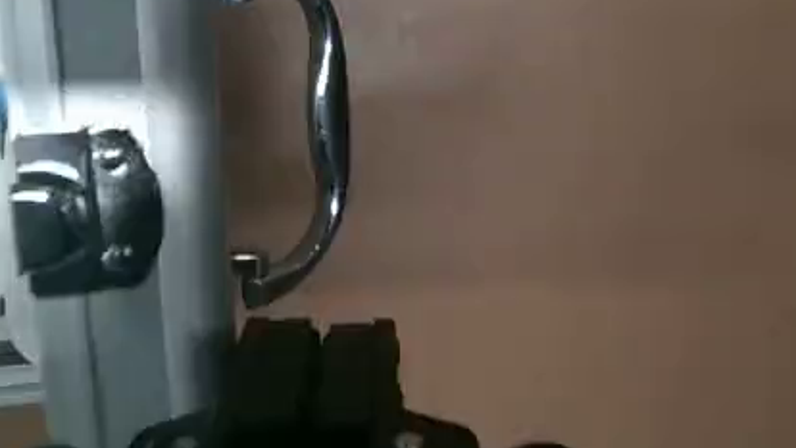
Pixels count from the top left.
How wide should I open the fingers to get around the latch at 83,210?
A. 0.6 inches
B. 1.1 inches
B. 1.1 inches
